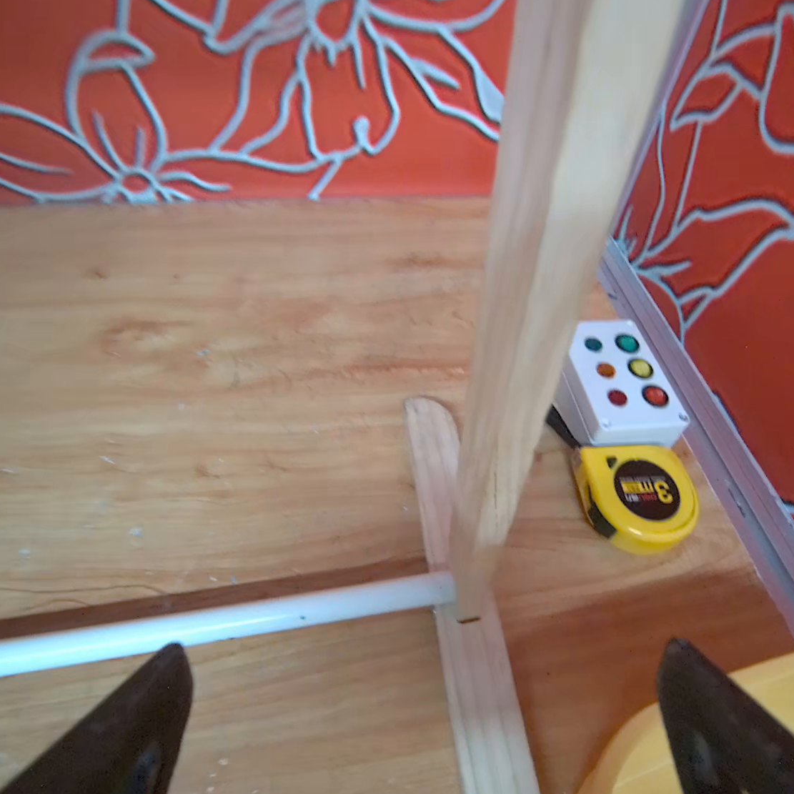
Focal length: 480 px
A grasp on the tape measure requires a jaw opening of about 6.0 cm.
The distance from the camera to the tape measure is 25.6 cm.
